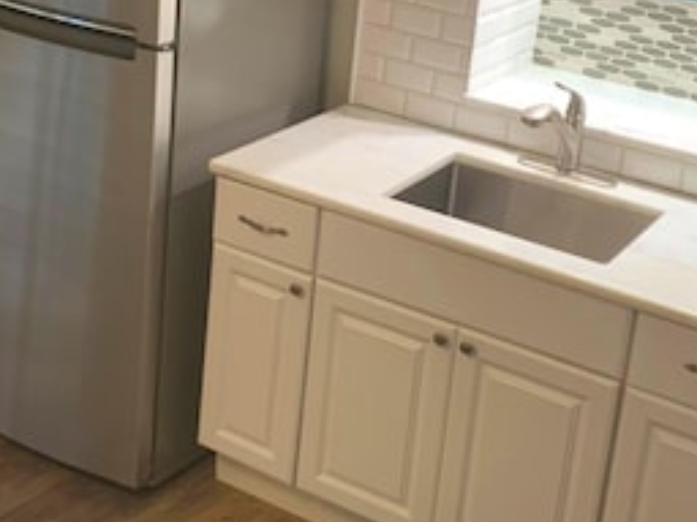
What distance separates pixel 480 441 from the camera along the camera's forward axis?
2754mm

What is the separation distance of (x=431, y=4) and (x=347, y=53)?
293 mm

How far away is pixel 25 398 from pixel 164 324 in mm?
458

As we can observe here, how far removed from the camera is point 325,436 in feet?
9.82

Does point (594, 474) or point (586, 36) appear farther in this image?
point (586, 36)

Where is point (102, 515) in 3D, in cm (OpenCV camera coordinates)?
(-59, 60, 313)

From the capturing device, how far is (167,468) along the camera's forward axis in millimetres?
3258

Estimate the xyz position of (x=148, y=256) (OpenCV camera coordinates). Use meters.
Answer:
(-0.46, -0.01, 2.96)

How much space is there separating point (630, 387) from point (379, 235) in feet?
1.99

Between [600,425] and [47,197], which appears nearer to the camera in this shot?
[600,425]

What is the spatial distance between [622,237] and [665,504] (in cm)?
65

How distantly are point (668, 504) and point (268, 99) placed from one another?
1357 mm

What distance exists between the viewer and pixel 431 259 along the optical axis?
2.68 meters

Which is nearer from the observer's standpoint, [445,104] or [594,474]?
[594,474]

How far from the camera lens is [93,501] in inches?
125

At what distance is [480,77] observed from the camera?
10.5 ft

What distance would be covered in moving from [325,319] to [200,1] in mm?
765

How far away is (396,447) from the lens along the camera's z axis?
9.48 feet

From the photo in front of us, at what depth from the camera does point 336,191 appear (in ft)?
9.20

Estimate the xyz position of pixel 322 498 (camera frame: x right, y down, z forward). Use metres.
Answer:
(-0.06, 0.56, 3.09)

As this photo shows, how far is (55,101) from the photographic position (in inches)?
116
